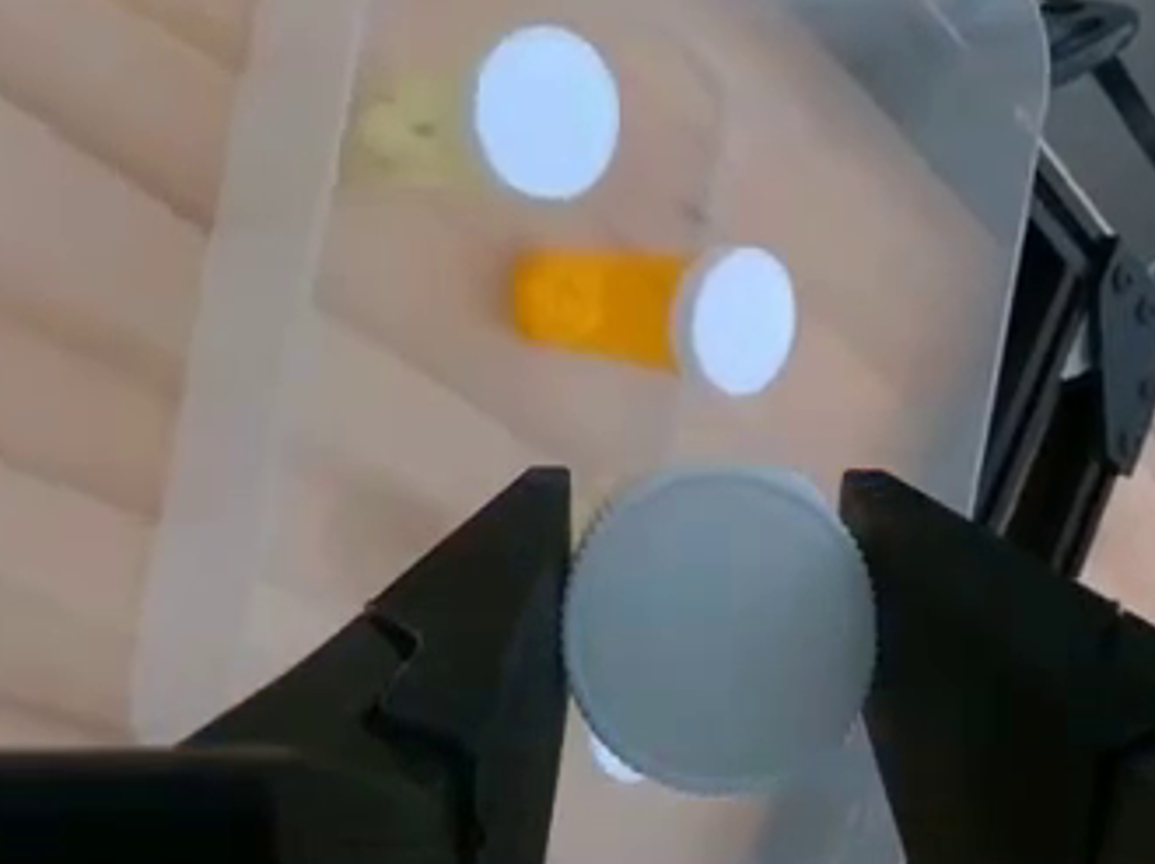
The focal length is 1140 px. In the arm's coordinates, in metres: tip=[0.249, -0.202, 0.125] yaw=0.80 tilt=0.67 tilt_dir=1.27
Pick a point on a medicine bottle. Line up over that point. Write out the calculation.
Medicine bottle: pixel (719, 627)
Spot straight below the gripper: (276, 374)
Gap right in the image ≈ -0.012 m, ignoring height (the point only appears right of the landing spot because of the viewpoint)
Gap up in the image ≈ -0.005 m
Image right, in the arm's axes = (cos(yaw), sin(yaw)) = (cos(0.80), sin(0.80)) = (0.697, 0.717)
Image up, in the arm's axes = (-sin(yaw), cos(yaw)) = (-0.717, 0.697)
Move = gap right · image right + gap up · image up = -0.012 · (0.697, 0.717) + (-0.005) · (-0.717, 0.697) = (-0.005, -0.012) m
Target = tip + move = (0.249, -0.202) + (-0.005, -0.012) = (0.244, -0.214) m
Length of the move = √((-0.005)² + (-0.012)²) = 0.013 m
Lined up already (within 0.02 m)? 0.013 < 0.02, so yes
